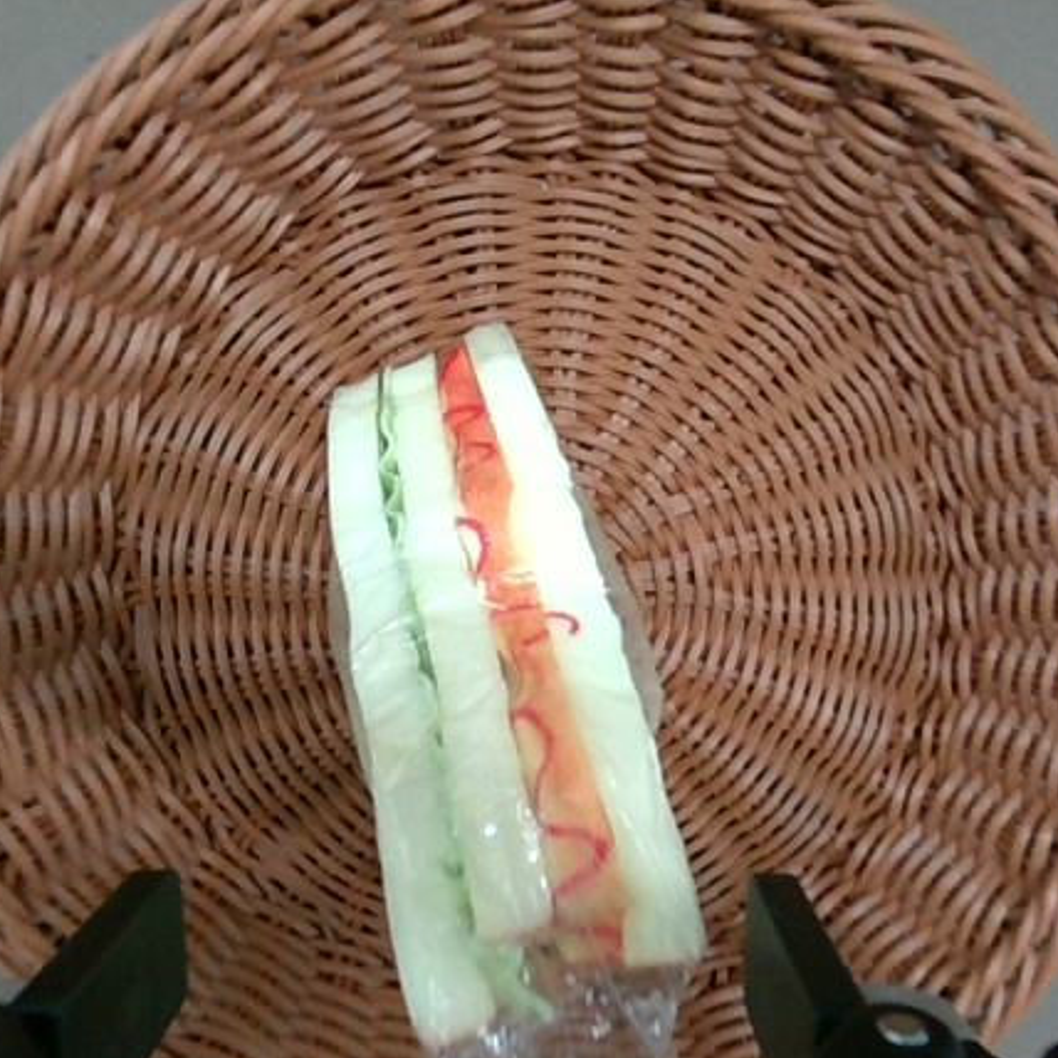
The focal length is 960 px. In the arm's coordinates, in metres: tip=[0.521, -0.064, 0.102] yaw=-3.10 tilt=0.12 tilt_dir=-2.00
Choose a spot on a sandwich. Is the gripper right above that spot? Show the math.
Sandwich: pixel (490, 747)
Spot straight below the gripper: (472, 890)
Gap right in the picture ≈ 0.004 m
Gap up in the picture ≈ 0.025 m
Picture right, in the arm's axes = (cos(yaw), sin(yaw)) = (cos(-3.10), sin(-3.10)) = (-0.999, -0.042)
Picture up, in the arm's axes = (-sin(yaw), cos(yaw)) = (0.042, -0.999)
Move = gap right × picture right + gap up × picture up = 0.004 × (-0.999, -0.042) + 0.025 × (0.042, -0.999) = (-0.003, -0.025) m
Target = tip + move = (0.521, -0.064) + (-0.003, -0.025) = (0.518, -0.089) m
Distance to move = √((-0.003)² + (-0.025)²) = 0.025 m
Lined up (within 0.02 m)? 0.025 ≥ 0.02, so no
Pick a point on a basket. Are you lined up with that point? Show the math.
Basket: pixel (933, 349)
Spot straight below the gripper: (472, 890)
Gap right in the picture ≈ 0.117 m
Gap up in the picture ≈ 0.106 m
Picture right, in the arm's axes = (cos(yaw), sin(yaw)) = (cos(-3.10), sin(-3.10)) = (-0.999, -0.042)
Picture up, in the arm's axes = (-sin(yaw), cos(yaw)) = (0.042, -0.999)
Move = gap right × picture right + gap up × picture up = 0.117 × (-0.999, -0.042) + 0.106 × (0.042, -0.999) = (-0.112, -0.111) m
Target = tip + move = (0.521, -0.064) + (-0.112, -0.111) = (0.409, -0.175) m
Distance to move = √((-0.112)² + (-0.111)²) = 0.158 m
Lined up (within 0.02 m)? 0.158 ≥ 0.02, so no
